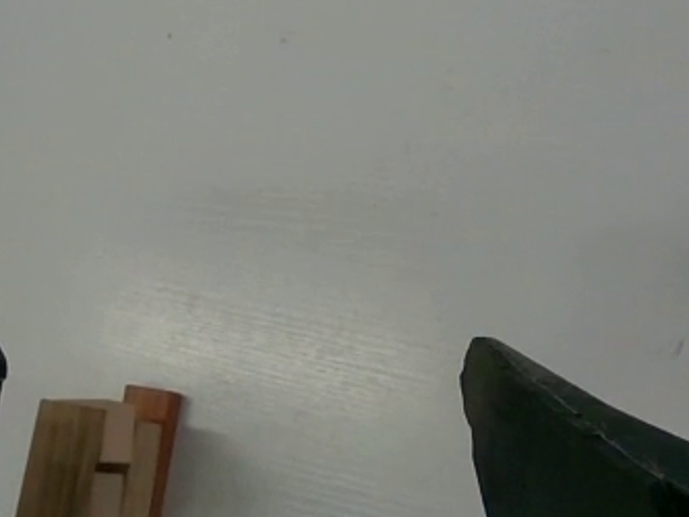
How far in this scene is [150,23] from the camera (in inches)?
20.80

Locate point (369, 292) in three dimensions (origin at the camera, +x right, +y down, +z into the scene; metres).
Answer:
(0.012, 0.018, 0.441)

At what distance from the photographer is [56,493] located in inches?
14.27

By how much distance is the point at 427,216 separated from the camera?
1.454ft

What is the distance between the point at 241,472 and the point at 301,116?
20.6 centimetres

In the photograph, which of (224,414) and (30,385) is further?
(30,385)

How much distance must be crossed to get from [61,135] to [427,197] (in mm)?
251

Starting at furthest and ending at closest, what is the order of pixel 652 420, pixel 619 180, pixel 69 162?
pixel 69 162 → pixel 619 180 → pixel 652 420

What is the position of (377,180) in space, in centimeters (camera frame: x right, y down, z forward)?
(1.7, -4.3, 45.6)

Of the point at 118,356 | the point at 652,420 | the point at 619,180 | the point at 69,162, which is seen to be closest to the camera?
the point at 652,420

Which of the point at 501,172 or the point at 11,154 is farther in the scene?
the point at 11,154

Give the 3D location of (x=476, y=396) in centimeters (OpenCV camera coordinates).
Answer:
(2.3, 2.4, 14.5)

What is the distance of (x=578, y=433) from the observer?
10.1 centimetres

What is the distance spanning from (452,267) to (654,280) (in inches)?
3.79

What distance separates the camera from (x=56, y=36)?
1.799 feet

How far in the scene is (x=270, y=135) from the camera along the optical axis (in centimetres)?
48.2

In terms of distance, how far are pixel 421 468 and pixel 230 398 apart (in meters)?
0.110

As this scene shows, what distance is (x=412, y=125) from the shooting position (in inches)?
18.06

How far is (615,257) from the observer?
412mm

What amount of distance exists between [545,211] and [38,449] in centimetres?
27.7

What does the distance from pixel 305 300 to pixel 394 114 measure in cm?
11.6

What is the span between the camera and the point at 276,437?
1.423 feet

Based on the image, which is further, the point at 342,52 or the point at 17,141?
the point at 17,141
